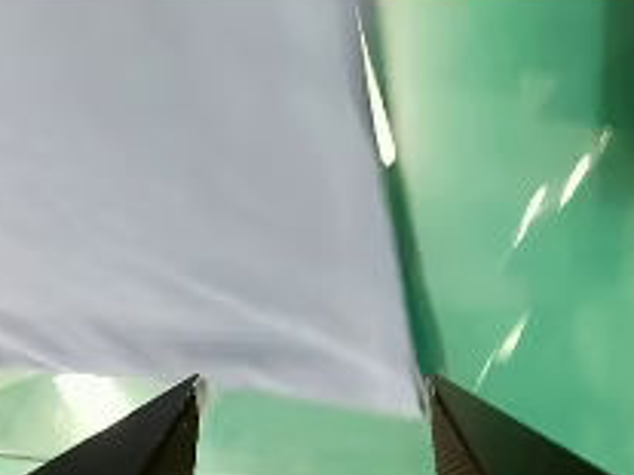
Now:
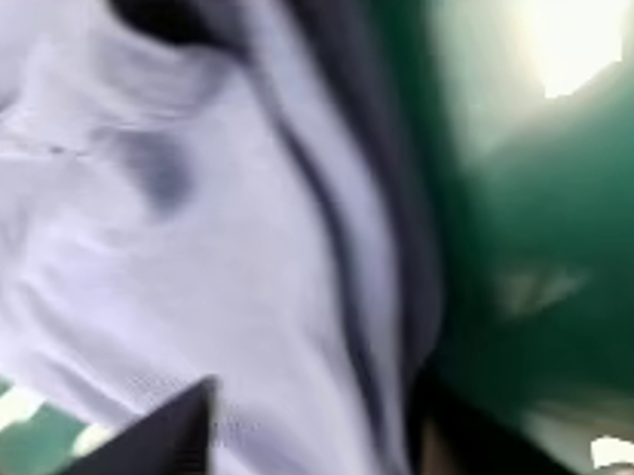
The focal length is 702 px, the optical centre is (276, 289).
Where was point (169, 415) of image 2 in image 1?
on the gripper
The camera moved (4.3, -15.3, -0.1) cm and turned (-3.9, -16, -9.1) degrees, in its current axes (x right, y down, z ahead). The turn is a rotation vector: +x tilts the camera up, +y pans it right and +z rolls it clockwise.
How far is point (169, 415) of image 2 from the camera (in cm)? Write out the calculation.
In image 1: it moves with the camera, so can't triangulate
Estimated depth ≈ 14.0 cm
